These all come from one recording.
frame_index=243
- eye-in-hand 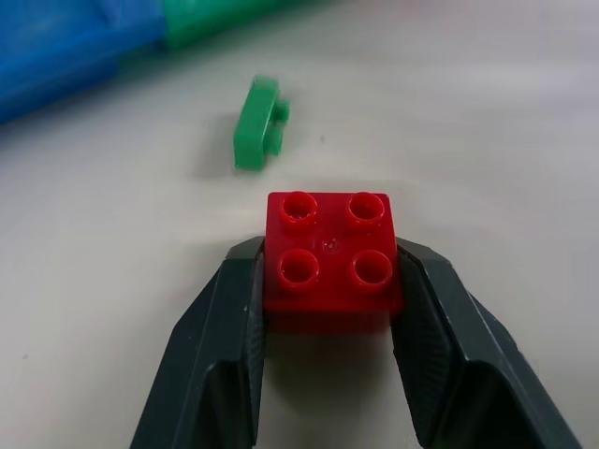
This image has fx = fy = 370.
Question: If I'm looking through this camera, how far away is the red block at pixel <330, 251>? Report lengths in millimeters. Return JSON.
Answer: {"estimate_mm": 89}

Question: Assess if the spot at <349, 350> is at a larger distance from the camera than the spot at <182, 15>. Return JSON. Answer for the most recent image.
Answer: {"estimate": false}

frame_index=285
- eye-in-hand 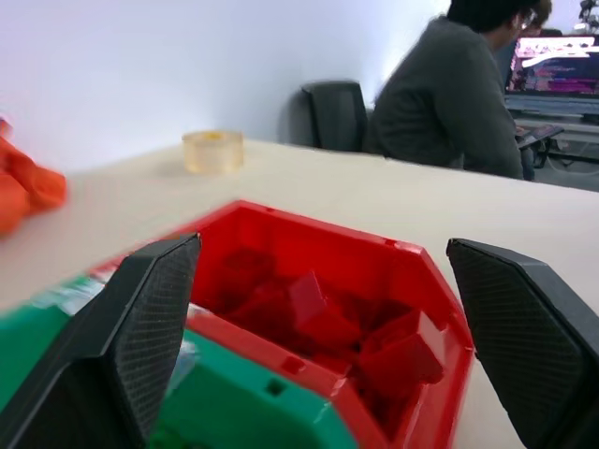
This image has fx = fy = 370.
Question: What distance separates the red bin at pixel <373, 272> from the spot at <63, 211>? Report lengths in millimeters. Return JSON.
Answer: {"estimate_mm": 434}

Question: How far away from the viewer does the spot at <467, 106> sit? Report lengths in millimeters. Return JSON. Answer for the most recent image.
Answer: {"estimate_mm": 851}

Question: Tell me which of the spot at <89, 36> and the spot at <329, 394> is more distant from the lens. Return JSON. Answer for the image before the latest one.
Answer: {"estimate": "spot at <89, 36>"}

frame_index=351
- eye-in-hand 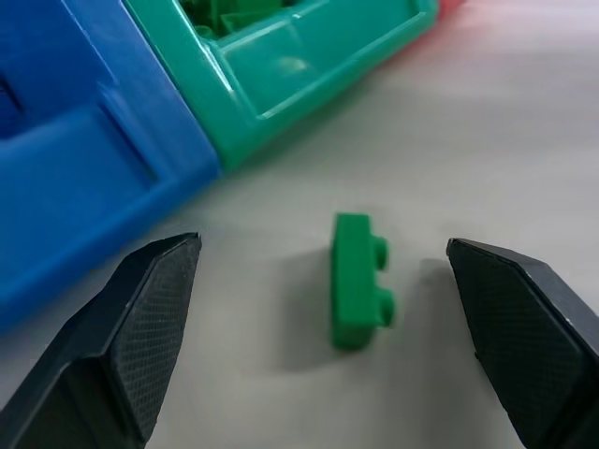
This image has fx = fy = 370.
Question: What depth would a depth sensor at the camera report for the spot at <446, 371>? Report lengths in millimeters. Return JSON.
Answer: {"estimate_mm": 87}

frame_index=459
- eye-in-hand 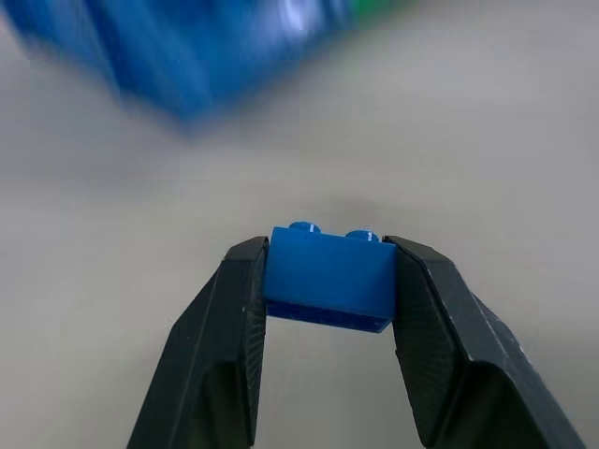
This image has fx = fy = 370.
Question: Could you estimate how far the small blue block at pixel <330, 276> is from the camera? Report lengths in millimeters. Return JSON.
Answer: {"estimate_mm": 88}

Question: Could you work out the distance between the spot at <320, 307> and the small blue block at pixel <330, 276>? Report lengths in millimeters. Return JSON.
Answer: {"estimate_mm": 8}

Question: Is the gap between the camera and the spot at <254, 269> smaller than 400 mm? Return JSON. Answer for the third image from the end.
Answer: {"estimate": true}

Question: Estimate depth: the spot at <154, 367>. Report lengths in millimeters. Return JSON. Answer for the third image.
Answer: {"estimate_mm": 68}

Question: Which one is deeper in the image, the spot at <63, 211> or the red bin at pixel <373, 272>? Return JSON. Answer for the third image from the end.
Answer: {"estimate": "spot at <63, 211>"}

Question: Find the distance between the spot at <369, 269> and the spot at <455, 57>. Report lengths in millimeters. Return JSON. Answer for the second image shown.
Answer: {"estimate_mm": 799}

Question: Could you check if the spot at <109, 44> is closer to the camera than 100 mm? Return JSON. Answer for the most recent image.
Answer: {"estimate": false}

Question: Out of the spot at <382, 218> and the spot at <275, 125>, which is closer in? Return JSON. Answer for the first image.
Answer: {"estimate": "spot at <382, 218>"}

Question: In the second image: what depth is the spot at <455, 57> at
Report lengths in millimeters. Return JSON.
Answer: {"estimate_mm": 848}

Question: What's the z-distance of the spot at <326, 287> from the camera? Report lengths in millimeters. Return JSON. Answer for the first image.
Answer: {"estimate_mm": 85}

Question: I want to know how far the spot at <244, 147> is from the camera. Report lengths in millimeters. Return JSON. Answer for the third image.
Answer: {"estimate_mm": 97}

